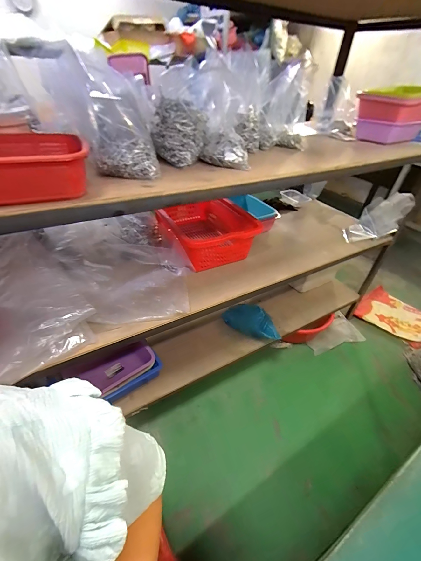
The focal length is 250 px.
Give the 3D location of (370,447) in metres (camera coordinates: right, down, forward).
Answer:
(0.691, 0.725, 1.030)

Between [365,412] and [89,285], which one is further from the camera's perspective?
[365,412]

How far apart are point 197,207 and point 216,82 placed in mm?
554

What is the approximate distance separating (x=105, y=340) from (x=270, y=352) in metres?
0.96

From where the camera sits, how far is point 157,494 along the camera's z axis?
26.6 cm

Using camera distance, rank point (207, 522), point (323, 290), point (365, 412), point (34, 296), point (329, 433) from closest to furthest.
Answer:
1. point (34, 296)
2. point (207, 522)
3. point (329, 433)
4. point (365, 412)
5. point (323, 290)

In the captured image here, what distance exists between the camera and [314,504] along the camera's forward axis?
2.837ft

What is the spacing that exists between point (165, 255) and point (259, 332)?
1.667 ft

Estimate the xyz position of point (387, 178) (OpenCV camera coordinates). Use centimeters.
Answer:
(142.9, -79.9, 212.1)

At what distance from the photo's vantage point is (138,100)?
805mm

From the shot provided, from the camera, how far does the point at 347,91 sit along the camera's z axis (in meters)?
1.05

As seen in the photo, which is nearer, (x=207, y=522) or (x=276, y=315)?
(x=207, y=522)

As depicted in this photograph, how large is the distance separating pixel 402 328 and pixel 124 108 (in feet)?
5.79

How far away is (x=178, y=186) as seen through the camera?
554mm

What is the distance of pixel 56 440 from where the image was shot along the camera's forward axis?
0.498 feet

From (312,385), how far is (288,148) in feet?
3.47

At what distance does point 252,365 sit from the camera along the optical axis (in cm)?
129.9

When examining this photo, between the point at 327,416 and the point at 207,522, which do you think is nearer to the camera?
the point at 207,522

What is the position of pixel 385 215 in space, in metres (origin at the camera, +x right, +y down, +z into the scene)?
(0.824, -0.294, 1.225)

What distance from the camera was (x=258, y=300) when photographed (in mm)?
1410

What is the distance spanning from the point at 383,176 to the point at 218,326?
193.1 cm

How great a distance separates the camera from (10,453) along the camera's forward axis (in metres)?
0.13

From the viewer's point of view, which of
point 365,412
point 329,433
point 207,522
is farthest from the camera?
point 365,412
